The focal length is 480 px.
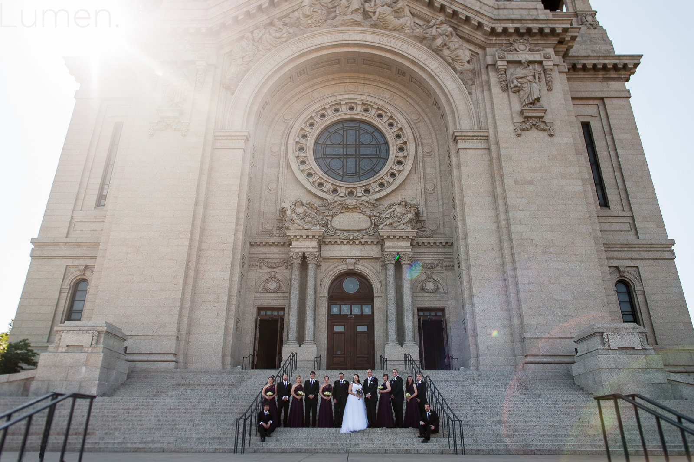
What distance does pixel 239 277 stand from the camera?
18.5 metres

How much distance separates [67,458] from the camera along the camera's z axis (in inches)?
335

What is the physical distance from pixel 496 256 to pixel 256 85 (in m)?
12.3

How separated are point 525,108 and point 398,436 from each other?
1477 centimetres

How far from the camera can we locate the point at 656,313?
61.8 ft

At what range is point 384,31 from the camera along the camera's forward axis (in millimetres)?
22000

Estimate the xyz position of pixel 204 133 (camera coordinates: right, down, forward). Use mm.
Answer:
(-5768, -3951, 19547)

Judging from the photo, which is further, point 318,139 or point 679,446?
point 318,139

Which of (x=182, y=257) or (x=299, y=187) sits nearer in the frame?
(x=182, y=257)

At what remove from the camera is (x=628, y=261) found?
19.7 metres

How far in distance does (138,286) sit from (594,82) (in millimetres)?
21977

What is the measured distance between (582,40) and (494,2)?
5499 mm

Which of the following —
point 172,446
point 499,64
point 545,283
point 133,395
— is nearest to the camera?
point 172,446

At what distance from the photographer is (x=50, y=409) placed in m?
6.71

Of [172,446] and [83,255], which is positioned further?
[83,255]

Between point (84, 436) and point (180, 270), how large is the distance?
10.2 m

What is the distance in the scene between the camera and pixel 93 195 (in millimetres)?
21109

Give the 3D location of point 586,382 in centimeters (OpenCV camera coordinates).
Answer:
(696, 439, 1402)

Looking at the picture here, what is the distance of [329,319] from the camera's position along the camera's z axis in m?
19.8

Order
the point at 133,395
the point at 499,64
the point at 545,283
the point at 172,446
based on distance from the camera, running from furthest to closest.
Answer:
the point at 499,64, the point at 545,283, the point at 133,395, the point at 172,446

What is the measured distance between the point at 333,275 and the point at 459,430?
10.2 m

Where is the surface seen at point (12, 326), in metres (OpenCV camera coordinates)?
(-13.06, 3.72, 18.84)

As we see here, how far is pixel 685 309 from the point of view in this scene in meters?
18.7
